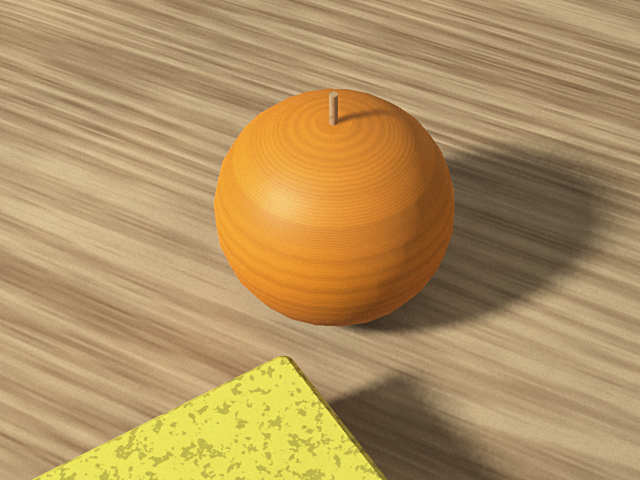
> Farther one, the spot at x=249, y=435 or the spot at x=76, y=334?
The spot at x=76, y=334, it's more distant.
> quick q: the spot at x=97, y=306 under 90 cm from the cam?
yes
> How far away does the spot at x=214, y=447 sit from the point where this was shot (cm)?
That's 29.6 cm.
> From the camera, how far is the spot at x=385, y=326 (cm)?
Roughly 36.4 cm.
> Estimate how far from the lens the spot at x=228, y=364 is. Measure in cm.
About 35.5 cm from the camera.
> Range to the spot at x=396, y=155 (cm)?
Around 32.6 cm.
